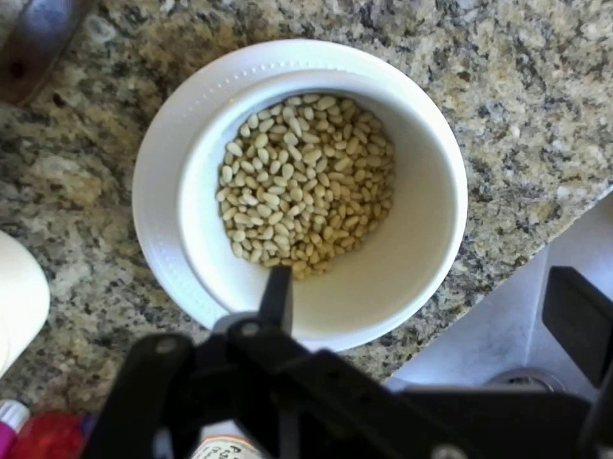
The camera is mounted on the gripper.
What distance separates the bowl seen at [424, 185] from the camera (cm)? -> Somewhere near 23.5 cm.
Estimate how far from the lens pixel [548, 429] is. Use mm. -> I'd say 83 mm.
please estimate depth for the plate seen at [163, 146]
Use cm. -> The depth is 25.8 cm.
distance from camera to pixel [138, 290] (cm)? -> 30.4 cm or so.
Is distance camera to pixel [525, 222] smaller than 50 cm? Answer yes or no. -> yes
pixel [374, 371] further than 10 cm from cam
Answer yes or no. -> yes
